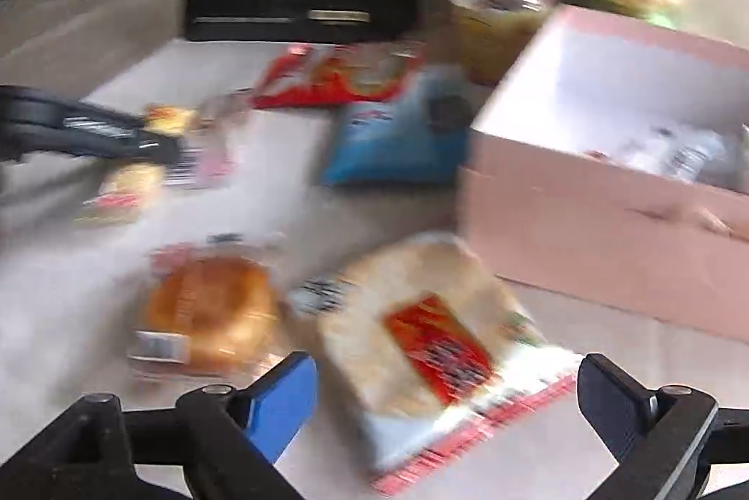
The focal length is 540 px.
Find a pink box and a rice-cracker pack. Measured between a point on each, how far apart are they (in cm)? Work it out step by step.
Pink box: pixel (691, 244), depth ≈ 18.5 cm
Rice-cracker pack: pixel (431, 353), depth ≈ 18.6 cm
Offset in the image plane ≈ 10.3 cm
Depth offset = 18.6 − 18.5 = 0.1 cm
Total distance = √(offset in the image plane² + depth offset²) = √(10.3² + 0.1²) = 10.3 cm
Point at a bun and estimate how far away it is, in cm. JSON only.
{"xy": [207, 316], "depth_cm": 19.3}
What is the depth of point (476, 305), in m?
0.201
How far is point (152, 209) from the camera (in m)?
0.270
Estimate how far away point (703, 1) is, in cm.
36.0
